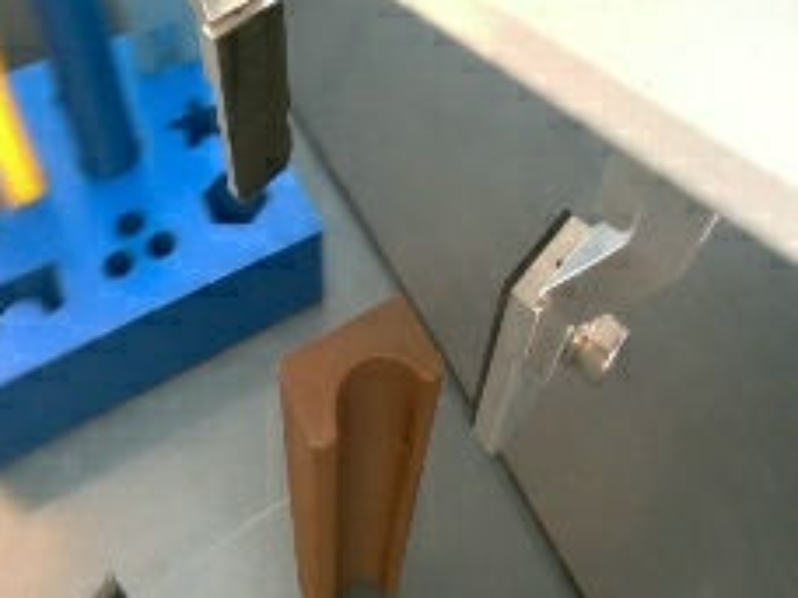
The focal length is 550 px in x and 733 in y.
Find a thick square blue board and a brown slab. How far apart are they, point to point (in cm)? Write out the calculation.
Thick square blue board: pixel (40, 372), depth ≈ 30.0 cm
Brown slab: pixel (358, 400), depth ≈ 18.8 cm
Gap across the image ≈ 17.2 cm
Depth gap = 30.0 − 18.8 = 11.2 cm
Total distance = √(gap across the image² + depth gap²) = √(17.2² + 11.2²) = 20.5 cm
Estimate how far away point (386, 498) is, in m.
0.240
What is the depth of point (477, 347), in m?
0.341
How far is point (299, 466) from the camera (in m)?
0.190
